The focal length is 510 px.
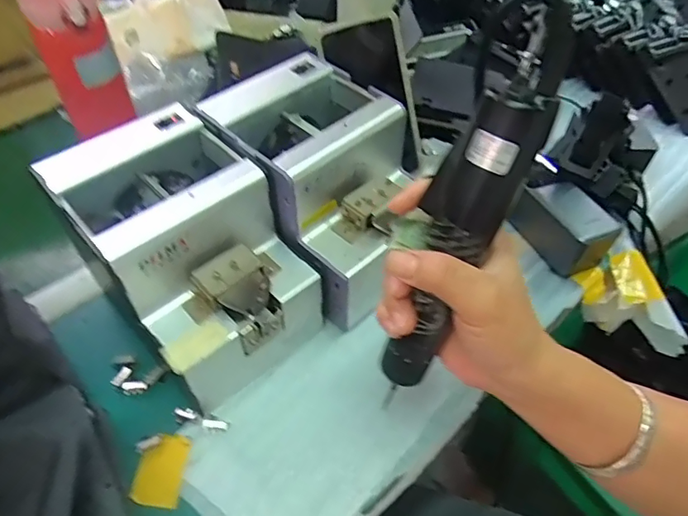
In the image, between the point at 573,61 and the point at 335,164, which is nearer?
the point at 335,164

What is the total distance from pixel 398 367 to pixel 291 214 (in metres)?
0.14

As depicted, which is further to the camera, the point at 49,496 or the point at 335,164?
the point at 335,164

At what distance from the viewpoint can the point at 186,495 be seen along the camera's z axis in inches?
14.12

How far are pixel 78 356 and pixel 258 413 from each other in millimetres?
163

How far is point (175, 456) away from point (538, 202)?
38.1 cm

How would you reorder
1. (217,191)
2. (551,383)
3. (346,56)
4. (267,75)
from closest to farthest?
(551,383) → (217,191) → (267,75) → (346,56)

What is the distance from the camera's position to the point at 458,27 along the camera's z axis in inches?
28.19

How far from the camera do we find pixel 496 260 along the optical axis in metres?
0.30

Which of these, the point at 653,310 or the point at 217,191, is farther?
the point at 653,310

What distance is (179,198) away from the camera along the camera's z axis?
0.35 m

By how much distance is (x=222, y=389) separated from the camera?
0.39m

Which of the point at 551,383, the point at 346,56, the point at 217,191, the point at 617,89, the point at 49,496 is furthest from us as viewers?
the point at 617,89

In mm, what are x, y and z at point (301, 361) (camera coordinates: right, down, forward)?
(-36, 88, 432)

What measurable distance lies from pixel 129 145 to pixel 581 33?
58.7cm

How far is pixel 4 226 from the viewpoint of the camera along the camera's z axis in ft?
2.03

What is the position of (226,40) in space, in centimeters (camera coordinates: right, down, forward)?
(-13.9, -25.6, 60.1)

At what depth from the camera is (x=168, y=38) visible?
64.3 cm

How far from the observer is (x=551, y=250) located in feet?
1.57

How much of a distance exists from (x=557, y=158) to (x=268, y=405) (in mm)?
376

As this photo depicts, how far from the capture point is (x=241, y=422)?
1.282ft

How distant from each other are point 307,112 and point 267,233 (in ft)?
0.40

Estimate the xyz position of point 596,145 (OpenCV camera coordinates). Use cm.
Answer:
(23.7, -10.6, 47.8)
